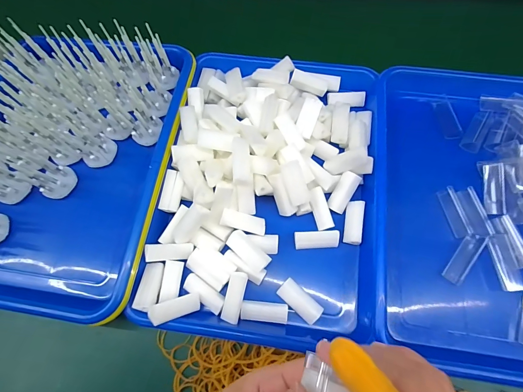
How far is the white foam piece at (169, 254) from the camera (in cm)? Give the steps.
Edge pixels: (144, 253), (192, 251)
Real size ~ 4.9 cm
Size in pixels = sqrt((192 - 144)**2 + (253 - 251)**2) = 48 px
Focal length ~ 300 px
Depth = focal length * real size / size in pixels = 300 * 4.9 / 48 = 30.6 cm
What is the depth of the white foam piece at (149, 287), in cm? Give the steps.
Edge pixels: (158, 262), (142, 311)
Real size ~ 5.0 cm
Size in pixels = sqrt((158 - 142)**2 + (311 - 262)**2) = 52 px
Depth = focal length * real size / size in pixels = 300 * 5.0 / 52 = 28.8 cm
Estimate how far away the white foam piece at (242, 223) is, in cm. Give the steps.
Edge pixels: (221, 215), (265, 227)
Real size ~ 4.8 cm
Size in pixels = sqrt((265 - 221)**2 + (227 - 215)**2) = 46 px
Depth = focal length * real size / size in pixels = 300 * 4.8 / 46 = 31.3 cm
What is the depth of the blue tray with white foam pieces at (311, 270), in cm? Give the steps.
Edge pixels: (254, 56), (254, 344)
Real size ~ 31.5 cm
Size in pixels = 344 - 56 = 288 px
Depth = focal length * real size / size in pixels = 300 * 31.5 / 288 = 32.8 cm
